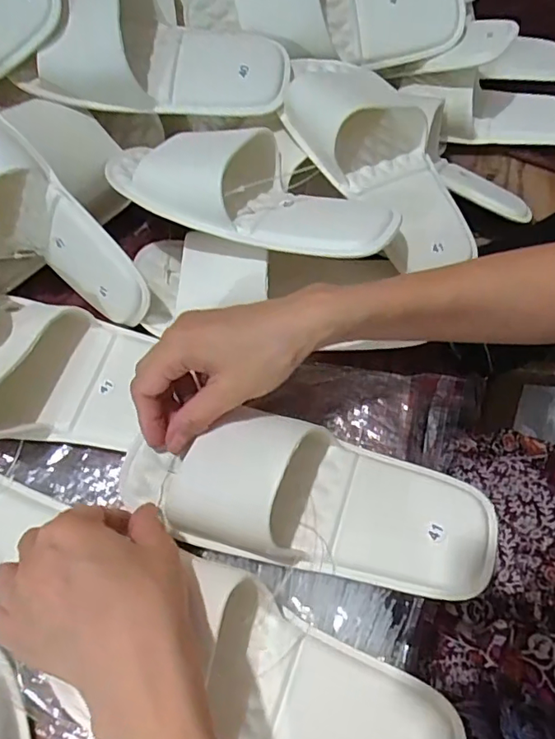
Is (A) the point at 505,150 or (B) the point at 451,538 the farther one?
(A) the point at 505,150

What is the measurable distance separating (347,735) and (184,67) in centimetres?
47.6

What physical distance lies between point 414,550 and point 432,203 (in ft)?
0.89

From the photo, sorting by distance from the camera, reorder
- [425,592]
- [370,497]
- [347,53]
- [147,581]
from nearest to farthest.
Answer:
[147,581] < [425,592] < [370,497] < [347,53]

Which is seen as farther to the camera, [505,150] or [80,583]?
[505,150]

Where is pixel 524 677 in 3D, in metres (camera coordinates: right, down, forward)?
(0.171, 0.214, 0.366)

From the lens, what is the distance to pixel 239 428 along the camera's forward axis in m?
0.34

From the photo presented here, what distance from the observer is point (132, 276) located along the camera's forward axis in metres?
0.39

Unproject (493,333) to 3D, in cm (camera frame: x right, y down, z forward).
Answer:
(14.6, -2.4, 35.7)

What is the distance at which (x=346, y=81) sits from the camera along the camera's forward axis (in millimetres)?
446

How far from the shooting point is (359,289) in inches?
12.52

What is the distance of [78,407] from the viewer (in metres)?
0.40

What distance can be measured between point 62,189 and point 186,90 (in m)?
0.14

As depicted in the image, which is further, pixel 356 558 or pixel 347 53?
pixel 347 53

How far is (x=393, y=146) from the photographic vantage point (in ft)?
1.45

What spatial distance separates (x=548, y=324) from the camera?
0.35 metres

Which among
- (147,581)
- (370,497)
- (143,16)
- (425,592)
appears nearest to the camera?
(147,581)

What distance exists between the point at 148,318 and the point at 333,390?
6.22 inches

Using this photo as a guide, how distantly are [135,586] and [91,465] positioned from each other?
0.17 meters

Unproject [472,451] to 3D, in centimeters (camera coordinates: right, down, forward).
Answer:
(18.6, 7.8, 50.5)

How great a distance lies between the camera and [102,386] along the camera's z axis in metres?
0.40

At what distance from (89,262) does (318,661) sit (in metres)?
0.31

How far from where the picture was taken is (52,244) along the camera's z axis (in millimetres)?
411
